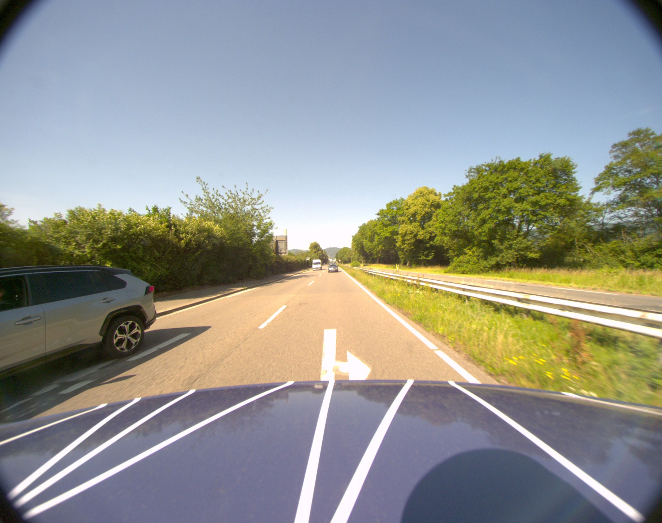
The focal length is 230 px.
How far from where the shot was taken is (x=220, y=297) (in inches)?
493

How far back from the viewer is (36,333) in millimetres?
2985

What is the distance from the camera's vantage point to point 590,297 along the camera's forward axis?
14.8 metres

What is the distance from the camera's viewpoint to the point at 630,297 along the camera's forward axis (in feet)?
42.6

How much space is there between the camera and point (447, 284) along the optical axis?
25589 millimetres

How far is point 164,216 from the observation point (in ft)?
44.5

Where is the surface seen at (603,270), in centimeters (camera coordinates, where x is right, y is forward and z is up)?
(2608, 2237, -57)

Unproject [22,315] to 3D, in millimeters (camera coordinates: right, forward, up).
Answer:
(-4251, 3185, -705)

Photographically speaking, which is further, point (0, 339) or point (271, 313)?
point (271, 313)

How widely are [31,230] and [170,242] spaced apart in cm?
432

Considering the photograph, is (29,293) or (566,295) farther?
(566,295)

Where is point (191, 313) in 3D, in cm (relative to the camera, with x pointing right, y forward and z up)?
(-552, 914, -193)

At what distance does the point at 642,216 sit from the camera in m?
21.3

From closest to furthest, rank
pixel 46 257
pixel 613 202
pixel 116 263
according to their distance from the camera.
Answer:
pixel 46 257 → pixel 116 263 → pixel 613 202

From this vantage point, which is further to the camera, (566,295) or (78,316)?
(566,295)

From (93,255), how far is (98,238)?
0.68 metres

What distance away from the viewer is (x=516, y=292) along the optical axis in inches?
698

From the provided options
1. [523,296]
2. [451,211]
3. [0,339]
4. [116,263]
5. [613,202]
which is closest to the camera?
[0,339]

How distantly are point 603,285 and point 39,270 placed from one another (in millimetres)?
28405

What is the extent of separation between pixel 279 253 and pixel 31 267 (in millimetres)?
28943

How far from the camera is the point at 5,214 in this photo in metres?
7.43

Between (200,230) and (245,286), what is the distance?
18.7 ft

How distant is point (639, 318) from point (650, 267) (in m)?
17.5
